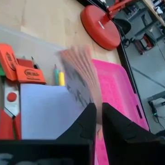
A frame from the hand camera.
the eraser at (29, 72) distance to camera	191 millimeters.
the surface at (151, 89) distance to camera	2795 millimeters.
the surface at (12, 40) distance to camera	194 millimeters.
